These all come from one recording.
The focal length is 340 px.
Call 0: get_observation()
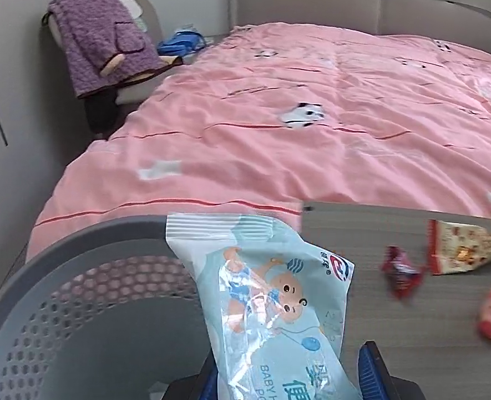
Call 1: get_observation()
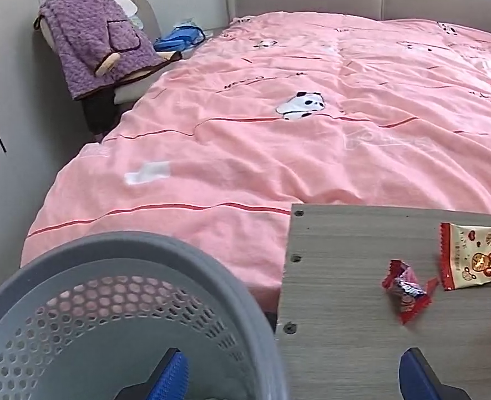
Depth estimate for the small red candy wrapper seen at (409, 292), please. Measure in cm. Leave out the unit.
17.8
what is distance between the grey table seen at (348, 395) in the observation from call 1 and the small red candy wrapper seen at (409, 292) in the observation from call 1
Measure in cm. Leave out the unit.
7.0
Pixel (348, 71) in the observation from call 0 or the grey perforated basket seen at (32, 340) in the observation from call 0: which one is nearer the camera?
grey perforated basket seen at (32, 340) in the observation from call 0
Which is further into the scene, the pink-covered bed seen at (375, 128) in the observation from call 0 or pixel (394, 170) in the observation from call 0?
pink-covered bed seen at (375, 128) in the observation from call 0
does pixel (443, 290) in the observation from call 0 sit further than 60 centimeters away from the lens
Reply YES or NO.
NO
